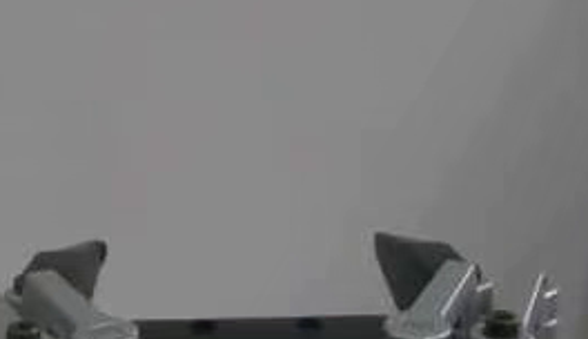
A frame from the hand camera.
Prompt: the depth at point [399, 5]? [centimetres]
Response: 57.5 centimetres

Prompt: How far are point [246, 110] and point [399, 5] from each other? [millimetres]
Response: 147 millimetres

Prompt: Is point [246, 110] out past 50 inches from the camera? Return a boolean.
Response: false

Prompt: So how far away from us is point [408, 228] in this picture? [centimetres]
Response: 59.1 centimetres

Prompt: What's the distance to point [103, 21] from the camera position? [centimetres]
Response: 52.4 centimetres

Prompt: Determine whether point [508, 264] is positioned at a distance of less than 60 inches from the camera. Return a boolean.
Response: true

